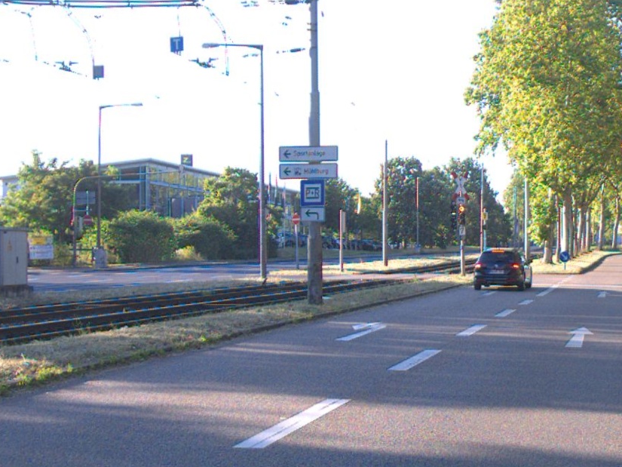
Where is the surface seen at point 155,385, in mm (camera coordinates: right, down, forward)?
(-1649, 1550, 13288)

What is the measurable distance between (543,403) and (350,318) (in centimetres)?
1307

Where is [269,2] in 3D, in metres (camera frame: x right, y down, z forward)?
(-0.95, -5.14, 28.78)

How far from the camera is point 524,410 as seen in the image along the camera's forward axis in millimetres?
11151

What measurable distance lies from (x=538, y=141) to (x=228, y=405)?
6435 centimetres

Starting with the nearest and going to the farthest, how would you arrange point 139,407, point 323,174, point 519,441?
point 519,441 < point 139,407 < point 323,174

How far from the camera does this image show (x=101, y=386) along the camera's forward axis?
13.1 m

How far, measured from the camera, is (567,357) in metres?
16.6

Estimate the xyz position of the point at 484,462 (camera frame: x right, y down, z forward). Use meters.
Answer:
(1.22, 1.55, 8.53)

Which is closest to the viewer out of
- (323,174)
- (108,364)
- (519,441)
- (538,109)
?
(519,441)

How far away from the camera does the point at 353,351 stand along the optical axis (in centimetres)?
1753

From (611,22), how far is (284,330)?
204 feet

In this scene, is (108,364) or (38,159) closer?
(108,364)

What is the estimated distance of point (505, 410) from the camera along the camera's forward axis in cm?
1124

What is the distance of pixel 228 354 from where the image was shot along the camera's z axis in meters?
16.9

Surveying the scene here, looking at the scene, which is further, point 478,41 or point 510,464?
point 478,41

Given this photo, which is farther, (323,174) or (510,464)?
(323,174)

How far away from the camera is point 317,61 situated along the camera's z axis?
28628mm

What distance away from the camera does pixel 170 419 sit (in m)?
10.6

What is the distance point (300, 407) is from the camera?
37.3 feet

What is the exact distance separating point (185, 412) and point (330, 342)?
8.05 meters

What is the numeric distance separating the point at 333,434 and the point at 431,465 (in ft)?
5.22

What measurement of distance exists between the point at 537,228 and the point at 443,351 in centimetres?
6186
